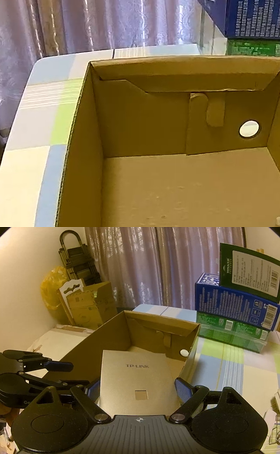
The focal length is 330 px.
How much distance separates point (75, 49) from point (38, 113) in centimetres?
105.9

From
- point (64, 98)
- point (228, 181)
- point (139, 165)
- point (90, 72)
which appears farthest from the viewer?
point (64, 98)

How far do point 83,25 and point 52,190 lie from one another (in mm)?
1190

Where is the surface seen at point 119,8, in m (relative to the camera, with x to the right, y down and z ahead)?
(-0.099, -0.478, 1.425)

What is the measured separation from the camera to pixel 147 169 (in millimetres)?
372

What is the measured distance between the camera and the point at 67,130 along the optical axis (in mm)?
443

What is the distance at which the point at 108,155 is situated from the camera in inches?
15.25

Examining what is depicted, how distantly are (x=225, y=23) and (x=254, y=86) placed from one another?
0.454ft

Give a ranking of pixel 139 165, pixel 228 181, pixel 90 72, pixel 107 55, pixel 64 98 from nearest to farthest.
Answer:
pixel 90 72
pixel 228 181
pixel 139 165
pixel 64 98
pixel 107 55

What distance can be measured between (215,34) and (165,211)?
30.1cm

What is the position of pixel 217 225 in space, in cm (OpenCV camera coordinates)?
(7.6, 11.0, 30.2)

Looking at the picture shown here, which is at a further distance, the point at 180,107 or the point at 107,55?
the point at 107,55

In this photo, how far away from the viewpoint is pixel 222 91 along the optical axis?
1.112ft

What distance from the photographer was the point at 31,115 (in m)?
0.48

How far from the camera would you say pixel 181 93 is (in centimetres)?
34.1

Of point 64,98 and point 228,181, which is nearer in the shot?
point 228,181

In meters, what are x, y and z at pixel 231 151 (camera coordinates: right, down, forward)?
(0.112, 0.046, 0.388)

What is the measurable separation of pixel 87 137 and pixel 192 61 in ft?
0.41

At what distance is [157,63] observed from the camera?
1.054 feet

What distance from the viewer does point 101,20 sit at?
1449 millimetres

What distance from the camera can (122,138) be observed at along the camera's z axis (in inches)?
14.77

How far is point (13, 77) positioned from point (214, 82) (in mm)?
1391

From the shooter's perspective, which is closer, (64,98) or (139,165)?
(139,165)
